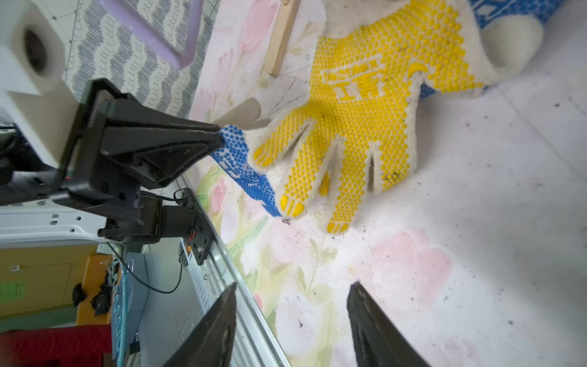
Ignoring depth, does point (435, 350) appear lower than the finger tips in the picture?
Yes.

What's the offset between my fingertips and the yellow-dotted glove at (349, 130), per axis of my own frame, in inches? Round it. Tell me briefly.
2in right, 2in up and 4in forward, gripper frame.

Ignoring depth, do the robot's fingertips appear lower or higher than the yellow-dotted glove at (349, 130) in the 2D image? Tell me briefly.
The robot's fingertips are lower in the 2D image.

